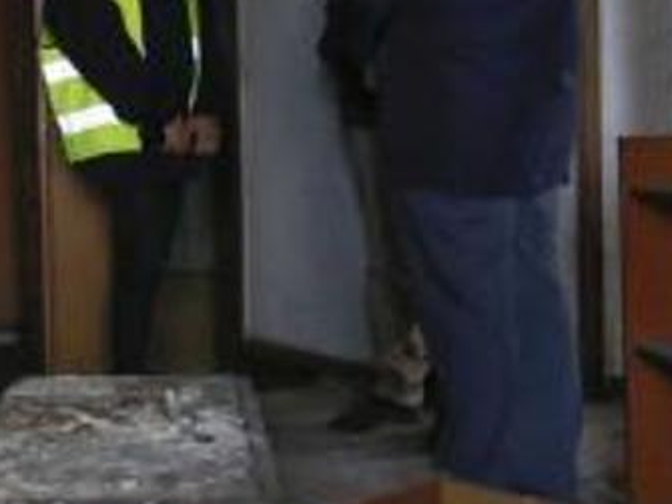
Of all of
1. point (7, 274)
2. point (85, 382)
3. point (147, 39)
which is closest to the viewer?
point (85, 382)

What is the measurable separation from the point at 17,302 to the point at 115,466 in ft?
12.3

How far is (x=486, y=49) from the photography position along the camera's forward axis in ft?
8.75

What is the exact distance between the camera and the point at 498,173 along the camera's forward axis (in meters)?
2.66

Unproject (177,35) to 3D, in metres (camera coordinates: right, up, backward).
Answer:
(-0.40, 0.55, -4.05)

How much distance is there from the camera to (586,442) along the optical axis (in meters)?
4.01

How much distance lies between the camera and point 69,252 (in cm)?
445

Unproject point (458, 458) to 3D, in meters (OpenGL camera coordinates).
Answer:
(0.20, -0.34, -2.75)

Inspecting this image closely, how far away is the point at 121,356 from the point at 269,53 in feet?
3.99

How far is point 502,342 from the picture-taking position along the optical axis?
2706mm

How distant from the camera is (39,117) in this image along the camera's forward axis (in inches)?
175

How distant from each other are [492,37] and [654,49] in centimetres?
190

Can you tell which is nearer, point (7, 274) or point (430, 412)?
point (430, 412)

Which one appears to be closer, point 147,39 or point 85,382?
point 85,382

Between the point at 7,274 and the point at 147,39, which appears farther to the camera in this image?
the point at 7,274

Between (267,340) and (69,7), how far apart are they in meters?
1.55

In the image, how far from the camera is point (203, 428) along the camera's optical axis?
245cm

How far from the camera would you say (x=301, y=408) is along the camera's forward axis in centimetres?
451

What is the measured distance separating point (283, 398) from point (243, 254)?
69 centimetres

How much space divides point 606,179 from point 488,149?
1.82 metres

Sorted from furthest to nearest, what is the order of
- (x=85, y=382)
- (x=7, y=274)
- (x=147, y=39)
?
(x=7, y=274) → (x=147, y=39) → (x=85, y=382)

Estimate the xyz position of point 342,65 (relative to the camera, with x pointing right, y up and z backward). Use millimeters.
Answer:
(12, 472, -4103)

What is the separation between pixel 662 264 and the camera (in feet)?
9.75
